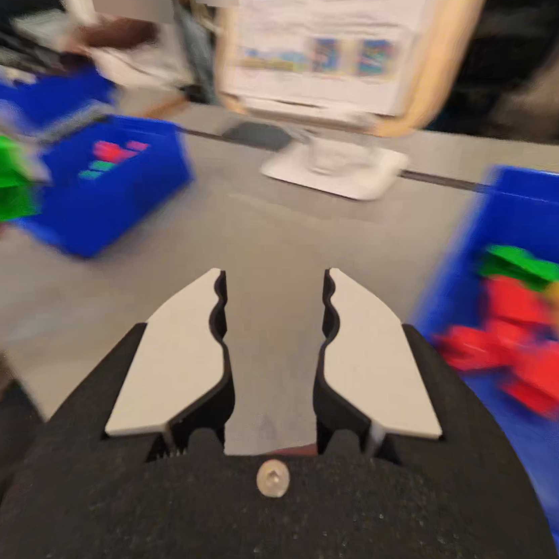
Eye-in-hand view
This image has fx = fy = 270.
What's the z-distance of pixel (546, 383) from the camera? 204mm
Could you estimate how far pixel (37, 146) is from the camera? 773mm
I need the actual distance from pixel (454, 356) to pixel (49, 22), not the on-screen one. 3547mm
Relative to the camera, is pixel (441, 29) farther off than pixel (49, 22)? Nope
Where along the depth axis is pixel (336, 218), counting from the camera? 428mm
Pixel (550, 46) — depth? 1199mm
